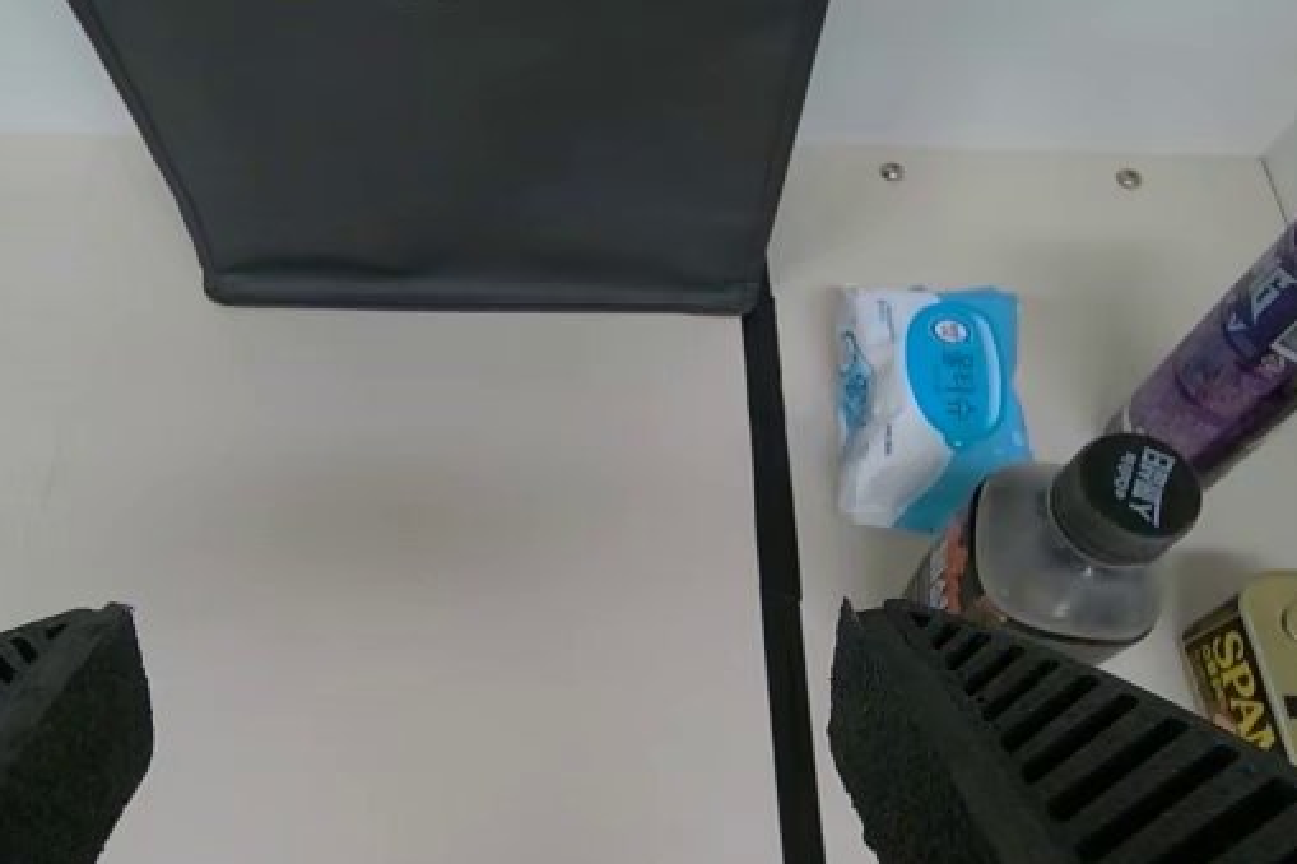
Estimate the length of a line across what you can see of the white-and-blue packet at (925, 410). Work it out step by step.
Real span ≈ 8.7 cm
Opposite edges: (838, 412), (1021, 409)
Span in pixels = √((1021 − 838)² + (412 − 409)²) = 183 px
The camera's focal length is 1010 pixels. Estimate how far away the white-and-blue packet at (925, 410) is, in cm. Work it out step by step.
Depth = focal length × real span ÷ span in pixels = 1010 × 8.7 ÷ 183 = 48.0 cm
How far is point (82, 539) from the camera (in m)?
0.483
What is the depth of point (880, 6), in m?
0.529
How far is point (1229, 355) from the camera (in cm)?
42.5
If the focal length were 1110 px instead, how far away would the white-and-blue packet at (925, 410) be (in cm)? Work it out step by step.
Depth = focal length × real span ÷ span in pixels = 1110 × 8.7 ÷ 183 = 52.8 cm
